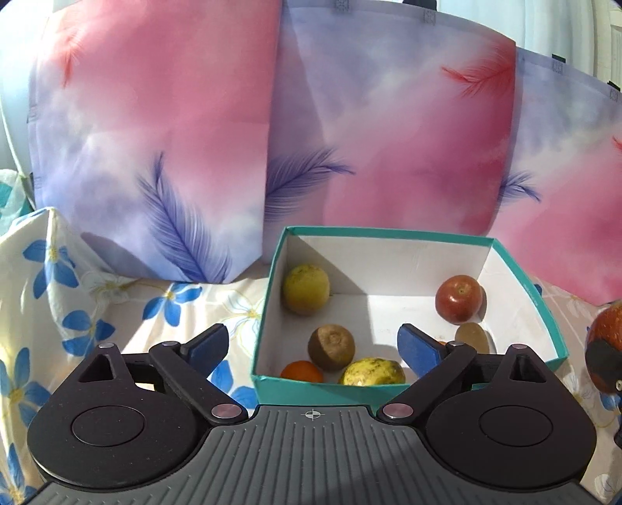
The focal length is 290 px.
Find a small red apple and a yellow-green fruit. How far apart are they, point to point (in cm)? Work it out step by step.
Small red apple: pixel (458, 298), depth ~ 34.2 cm
Yellow-green fruit: pixel (305, 284), depth ~ 34.6 cm
Difference across the image ~ 20.0 cm
Depth difference = 34.6 - 34.2 = 0.4 cm
Total distance = sqrt(difference across the image**2 + depth difference**2) = sqrt(20.0**2 + 0.4**2) = 20.0 cm
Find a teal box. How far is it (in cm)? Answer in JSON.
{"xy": [385, 276], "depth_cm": 38.7}
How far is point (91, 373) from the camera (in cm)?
6.8
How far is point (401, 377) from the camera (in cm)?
23.8
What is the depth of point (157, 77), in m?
0.281
